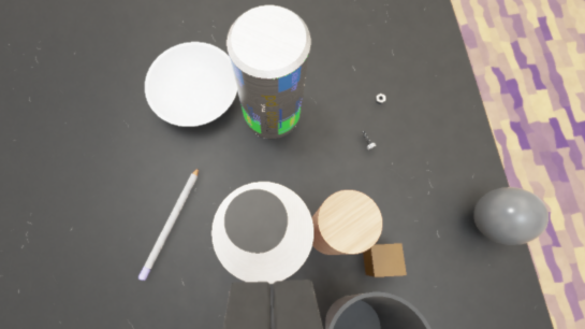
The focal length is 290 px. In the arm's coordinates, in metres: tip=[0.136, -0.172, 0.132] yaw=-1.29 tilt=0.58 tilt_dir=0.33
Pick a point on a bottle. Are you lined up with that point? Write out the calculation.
Bottle: at (262, 231)
Spot straight below the gripper: (275, 277)
Gap right in the picture ≈ -0.004 m
Gap up in the picture ≈ 0.023 m
Picture right, in the arm's axes = (cos(yaw), sin(yaw)) = (cos(-1.29), sin(-1.29)) = (0.277, -0.961)
Picture up, in the arm's axes = (-sin(yaw), cos(yaw)) = (0.961, 0.277)
Move = gap right × picture right + gap up × picture up = -0.004 × (0.277, -0.961) + 0.023 × (0.961, 0.277) = (0.021, 0.010) m
Goal = tip + move = (0.136, -0.172) + (0.021, 0.010) = (0.157, -0.162) m
Length of the move = √(0.021² + 0.010²) = 0.023 m
Lined up (within 0.02 m)? 0.023 ≥ 0.02, so no
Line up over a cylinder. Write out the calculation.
Cylinder: at (346, 224)
Spot straight below the gripper: (275, 277)
Gap right in the picture ≈ 0.056 m
Gap up in the picture ≈ 0.036 m
Picture right, in the arm's axes = (cos(yaw), sin(yaw)) = (cos(-1.29), sin(-1.29)) = (0.277, -0.961)
Picture up, in the arm's axes = (-sin(yaw), cos(yaw)) = (0.961, 0.277)
Move = gap right × picture right + gap up × picture up = 0.056 × (0.277, -0.961) + 0.036 × (0.961, 0.277) = (0.050, -0.044) m
Goal = tip + move = (0.136, -0.172) + (0.050, -0.044) = (0.186, -0.216) m
Length of the move = √(0.050² + (-0.044)²) = 0.067 m
Lined up before moving (within 0.02 m)? 0.067 ≥ 0.02, so no
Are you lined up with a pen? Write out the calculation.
Pen: at (169, 226)
Spot straight below the gripper: (275, 277)
Gap right in the picture ≈ -0.114 m
Gap up in the picture ≈ 0.048 m
Picture right, in the arm's axes = (cos(yaw), sin(yaw)) = (cos(-1.29), sin(-1.29)) = (0.277, -0.961)
Picture up, in the arm's axes = (-sin(yaw), cos(yaw)) = (0.961, 0.277)
Move = gap right × picture right + gap up × picture up = -0.114 × (0.277, -0.961) + 0.048 × (0.961, 0.277) = (0.015, 0.123) m
Goal = tip + move = (0.136, -0.172) + (0.015, 0.123) = (0.151, -0.049) m
Length of the move = √(0.015² + 0.123²) = 0.124 m
Lined up (within 0.02 m)? 0.124 ≥ 0.02, so no
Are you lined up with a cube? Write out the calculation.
Cube: at (384, 260)
Spot straight below the gripper: (275, 277)
Gap right in the picture ≈ 0.104 m
Gap up in the picture ≈ 0.006 m
Picture right, in the arm's axes = (cos(yaw), sin(yaw)) = (cos(-1.29), sin(-1.29)) = (0.277, -0.961)
Picture up, in the arm's axes = (-sin(yaw), cos(yaw)) = (0.961, 0.277)
Move = gap right × picture right + gap up × picture up = 0.104 × (0.277, -0.961) + 0.006 × (0.961, 0.277) = (0.035, -0.098) m
Goal = tip + move = (0.136, -0.172) + (0.035, -0.098) = (0.171, -0.270) m
Length of the move = √(0.035² + (-0.098)²) = 0.104 m
Lined up (within 0.02 m)? 0.104 ≥ 0.02, so no
